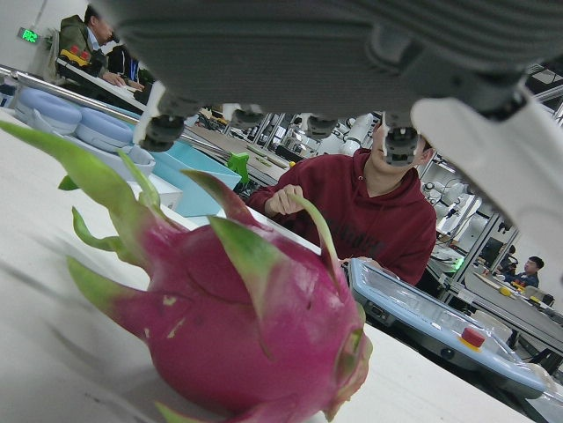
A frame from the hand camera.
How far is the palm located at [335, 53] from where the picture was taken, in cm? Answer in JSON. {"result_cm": 7.8}
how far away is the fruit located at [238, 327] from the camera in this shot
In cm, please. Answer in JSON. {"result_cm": 17.7}
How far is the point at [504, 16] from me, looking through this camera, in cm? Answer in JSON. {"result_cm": 6.1}
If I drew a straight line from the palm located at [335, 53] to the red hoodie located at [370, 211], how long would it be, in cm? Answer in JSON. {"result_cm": 117.6}
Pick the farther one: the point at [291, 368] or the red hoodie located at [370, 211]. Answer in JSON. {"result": "red hoodie located at [370, 211]"}
